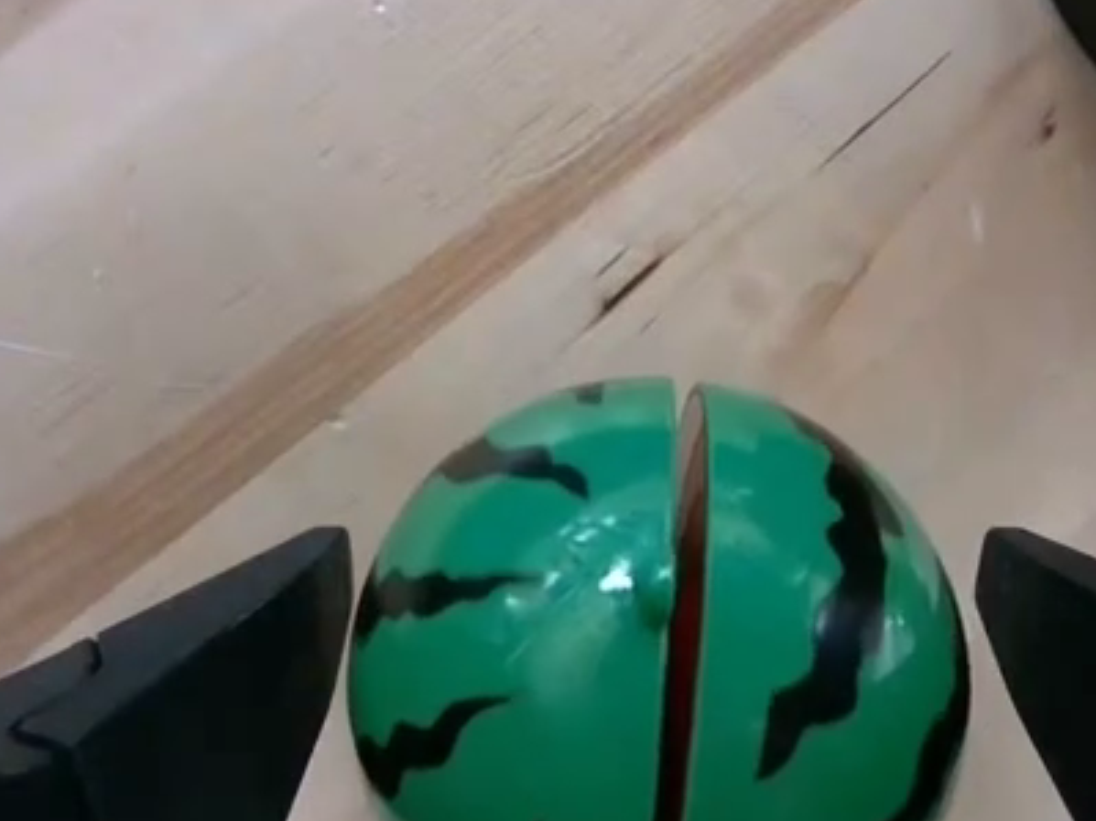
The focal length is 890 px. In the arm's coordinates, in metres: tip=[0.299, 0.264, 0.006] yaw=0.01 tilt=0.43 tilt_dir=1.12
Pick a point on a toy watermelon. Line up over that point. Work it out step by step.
Toy watermelon: pixel (668, 643)
Where the gripper would land: (686, 574)
Gap right in the picture ~ -0.011 m
Gap up in the picture ~ -0.001 m
Picture right, in the arm's axes = (cos(yaw), sin(yaw)) = (cos(0.01), sin(0.01)) = (1.000, 0.010)
Picture up, in the arm's axes = (-sin(yaw), cos(yaw)) = (-0.010, 1.000)
Move = gap right * picture right + gap up * picture up = -0.011 * (1.000, 0.010) + (-0.001) * (-0.010, 1.000) = (-0.011, -0.001) m
Goal = tip + move = (0.299, 0.264) + (-0.011, -0.001) = (0.288, 0.263) m
Distance to move = sqrt((-0.011)**2 + (-0.001)**2) = 0.011 m
Lined up before the move (within 0.02 m)? 0.011 < 0.02, so yes
